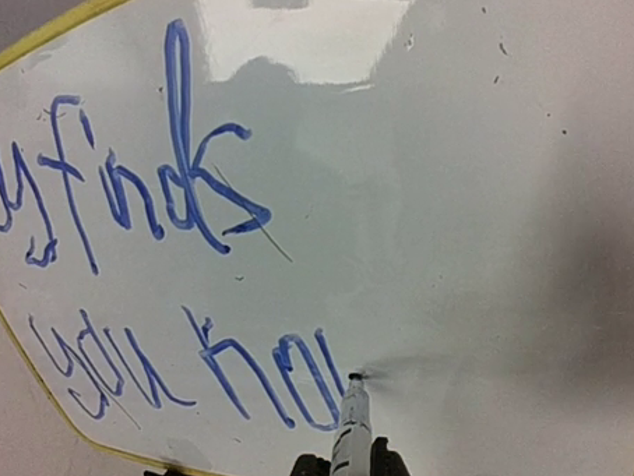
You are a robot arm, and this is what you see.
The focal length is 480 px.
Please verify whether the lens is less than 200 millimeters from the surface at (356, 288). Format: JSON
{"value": true}
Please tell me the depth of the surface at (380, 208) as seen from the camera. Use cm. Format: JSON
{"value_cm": 12.1}
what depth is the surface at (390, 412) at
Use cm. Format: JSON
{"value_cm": 15.6}
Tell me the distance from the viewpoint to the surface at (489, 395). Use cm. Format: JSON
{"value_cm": 13.9}
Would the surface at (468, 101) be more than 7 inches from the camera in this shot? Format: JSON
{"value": false}
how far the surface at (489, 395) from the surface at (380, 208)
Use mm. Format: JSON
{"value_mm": 71}
